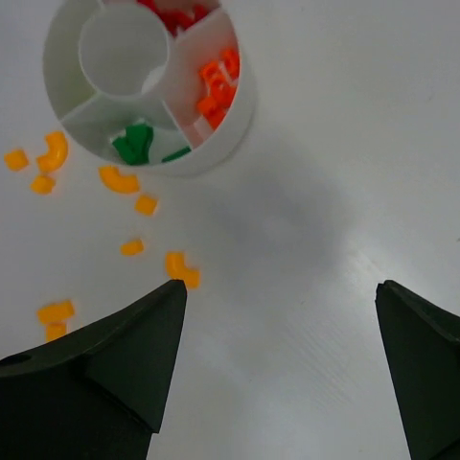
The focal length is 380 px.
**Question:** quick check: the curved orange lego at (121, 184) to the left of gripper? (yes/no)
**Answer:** yes

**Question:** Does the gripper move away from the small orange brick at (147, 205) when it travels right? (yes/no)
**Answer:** yes

